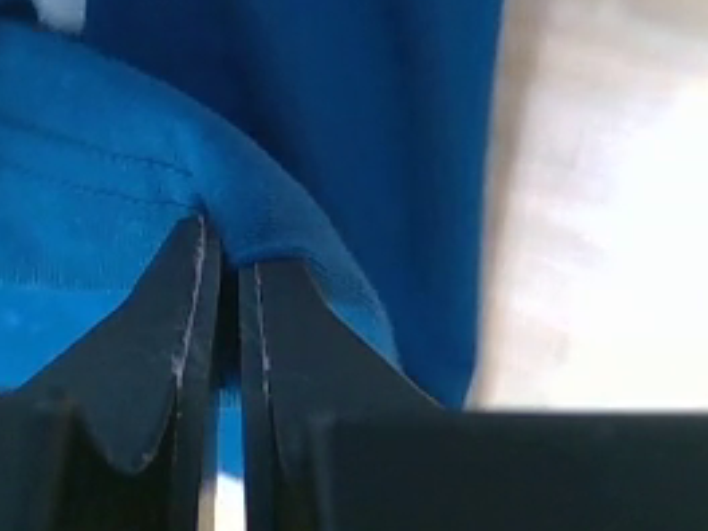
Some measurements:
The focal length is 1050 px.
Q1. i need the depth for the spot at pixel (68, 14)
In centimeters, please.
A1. roughly 22.4 centimeters

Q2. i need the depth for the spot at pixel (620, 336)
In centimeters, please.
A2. roughly 22.5 centimeters

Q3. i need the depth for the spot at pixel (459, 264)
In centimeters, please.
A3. roughly 22.4 centimeters

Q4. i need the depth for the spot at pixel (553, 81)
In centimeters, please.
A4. roughly 20.3 centimeters

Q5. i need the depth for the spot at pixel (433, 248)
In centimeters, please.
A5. roughly 22.4 centimeters

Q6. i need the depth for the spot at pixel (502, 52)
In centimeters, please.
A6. roughly 20.4 centimeters

